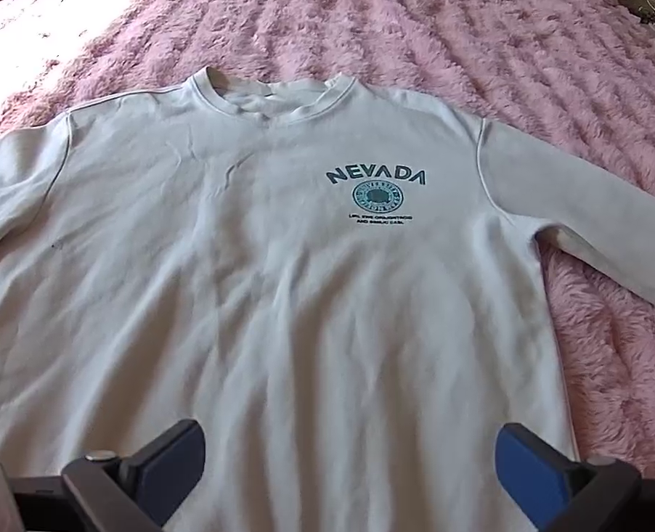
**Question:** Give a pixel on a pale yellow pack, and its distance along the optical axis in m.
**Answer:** pale yellow pack not found

**Question:** Give me the range from the camera to pixel column 441, row 355. (in m) Leave out the unit.
**Answer:** 0.390

**Question:** Tell me the distance from the viewpoint to the sweatshirt @ column 256, row 276. (in m) Leave out the unit.
**Answer:** 0.431

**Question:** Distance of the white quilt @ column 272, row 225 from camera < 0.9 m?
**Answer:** no white quilt in view

